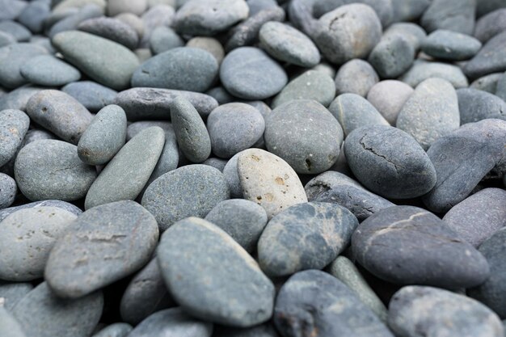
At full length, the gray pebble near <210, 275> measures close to 5.8 centimeters.
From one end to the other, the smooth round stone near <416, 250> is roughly 6.4 centimeters.
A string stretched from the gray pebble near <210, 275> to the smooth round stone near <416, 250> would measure 9.5 centimeters.
